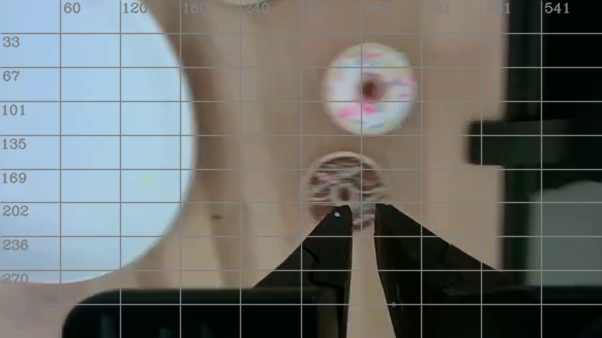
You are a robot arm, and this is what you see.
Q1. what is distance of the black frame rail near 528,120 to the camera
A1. 7.6 inches

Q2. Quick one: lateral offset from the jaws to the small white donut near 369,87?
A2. right by 0.5 inches

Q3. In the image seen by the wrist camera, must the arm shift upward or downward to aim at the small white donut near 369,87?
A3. up

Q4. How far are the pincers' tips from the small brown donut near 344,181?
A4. 3.8 inches

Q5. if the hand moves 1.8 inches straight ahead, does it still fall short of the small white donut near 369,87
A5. yes

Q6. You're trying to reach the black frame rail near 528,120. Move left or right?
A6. right

